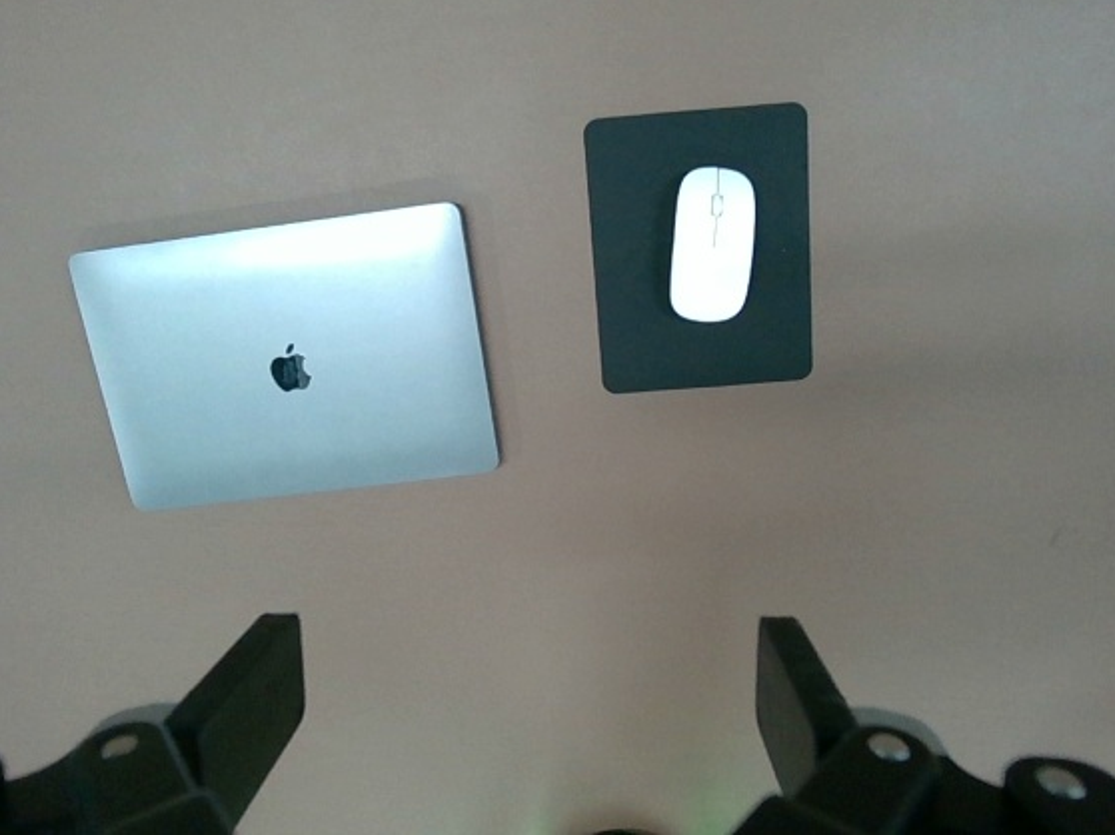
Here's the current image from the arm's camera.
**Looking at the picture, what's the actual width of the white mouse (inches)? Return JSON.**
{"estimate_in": 2.2}

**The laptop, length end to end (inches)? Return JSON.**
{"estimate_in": 12.1}

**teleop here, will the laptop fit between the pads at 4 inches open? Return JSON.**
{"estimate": false}

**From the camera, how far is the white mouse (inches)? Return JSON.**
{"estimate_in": 22.0}

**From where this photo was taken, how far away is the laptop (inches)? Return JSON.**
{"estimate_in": 23.7}

